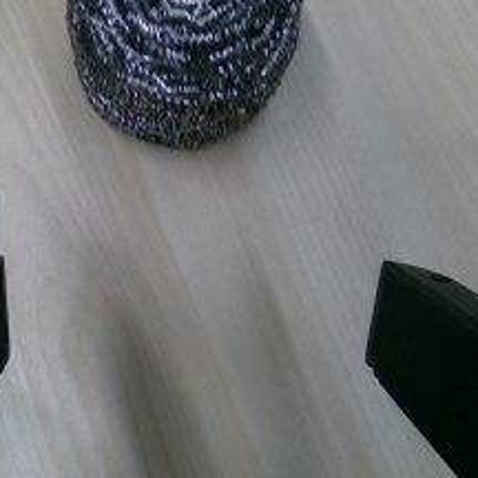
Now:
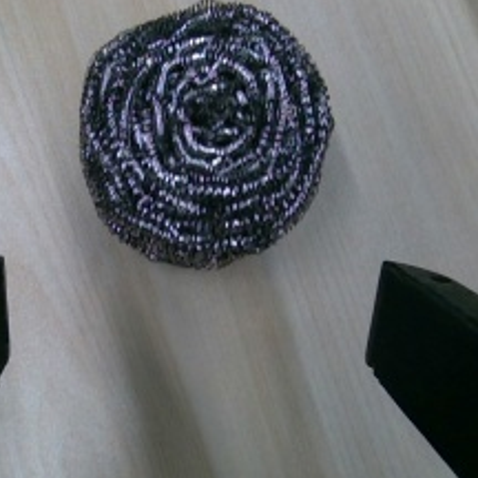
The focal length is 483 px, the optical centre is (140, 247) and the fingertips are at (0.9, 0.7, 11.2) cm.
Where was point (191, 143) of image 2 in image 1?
out of view
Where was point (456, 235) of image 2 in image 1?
[435, 110]
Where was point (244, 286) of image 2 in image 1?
[231, 168]
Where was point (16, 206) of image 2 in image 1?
[8, 111]
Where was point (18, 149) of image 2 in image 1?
[7, 56]
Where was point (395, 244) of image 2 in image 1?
[375, 122]
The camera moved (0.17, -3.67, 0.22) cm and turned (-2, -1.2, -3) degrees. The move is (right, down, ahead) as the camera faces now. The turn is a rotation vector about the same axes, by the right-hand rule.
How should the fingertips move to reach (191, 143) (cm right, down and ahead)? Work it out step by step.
Match in image 1: out of view, so can't triangulate
Estimated depth: about 10.1 cm
Right of the camera = (x - centre x) * depth / focal length = (191 - 140) * 10.1 / 483 = 1.1 cm
Down from the camera = (y - centre y) * depth / focal length = (143 - 247) * 10.1 / 483 = -2.2 cm
From the fingertips = (right, down, depth) - fingertips = (1.1, -2.2, 10.1) - (0.9, 0.7, 11.2) = (0.2, -2.9, -1.1) cm
Between the fingers? no
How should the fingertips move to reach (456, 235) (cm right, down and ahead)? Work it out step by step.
Match in image 1: (435, 110)
Lens distortion: small
Corrected for the turn = (435, 110) rotated by (2, 1.2, 3) degrees = (460, 106)
Shift in y = 106 - 235 = -129 px
Pixels from centre = 106 - 247 = -141 px
Depth = (focal length * move down - pixels from centre * move ahead) / shift = (483 * (-3.67) - (-141) * 0.22) / (-129) = (-1772.61 - (-31.02)) / (-129) = -1741.59 / (-129) = 13.5 cm
Right of the camera = (x - centre x) * depth / focal length = (456 - 140) * 13.5 / 483 = 8.8 cm
Down from the camera = (y - centre y) * depth / focal length = (235 - 247) * 13.5 / 483 = -0.3 cm
From the fingertips = (right, down, depth) - fingertips = (8.8, -0.3, 13.5) - (0.9, 0.7, 11.2) = (7.9, -1.0, 2.3) cm
Between the fingers? no
